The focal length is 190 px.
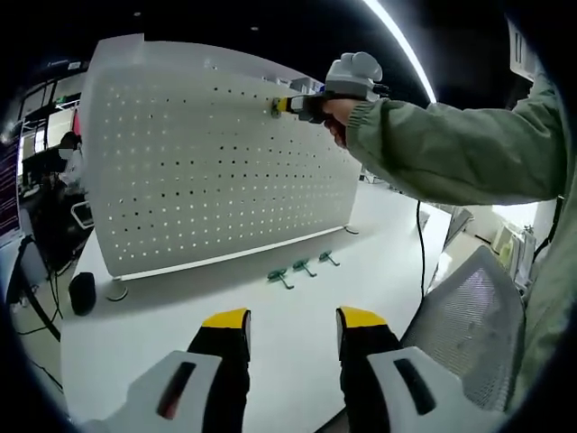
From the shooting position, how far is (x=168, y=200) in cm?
26.8

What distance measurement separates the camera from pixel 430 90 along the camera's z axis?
1.998m

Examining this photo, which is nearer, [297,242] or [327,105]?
[327,105]

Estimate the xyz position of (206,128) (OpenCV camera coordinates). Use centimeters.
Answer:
(-14.0, -15.0, 26.4)

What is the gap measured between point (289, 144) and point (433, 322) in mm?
455

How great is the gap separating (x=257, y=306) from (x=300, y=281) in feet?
0.350

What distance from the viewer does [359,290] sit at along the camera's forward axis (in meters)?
0.351

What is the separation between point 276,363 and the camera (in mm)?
192

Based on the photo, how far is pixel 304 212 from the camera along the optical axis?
19.49 inches

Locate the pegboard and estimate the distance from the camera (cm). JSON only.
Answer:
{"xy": [216, 171], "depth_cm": 30.8}

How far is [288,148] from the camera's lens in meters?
0.386

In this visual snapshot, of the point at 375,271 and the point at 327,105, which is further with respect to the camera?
the point at 375,271

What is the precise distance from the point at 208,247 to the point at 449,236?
1049 millimetres

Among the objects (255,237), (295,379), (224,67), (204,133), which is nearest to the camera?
(295,379)

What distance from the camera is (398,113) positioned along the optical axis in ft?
0.501

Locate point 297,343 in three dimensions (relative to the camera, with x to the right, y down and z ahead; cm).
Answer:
(0.9, 17.2, 22.8)

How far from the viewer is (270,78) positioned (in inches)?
90.61

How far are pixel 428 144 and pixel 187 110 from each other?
32.6 centimetres
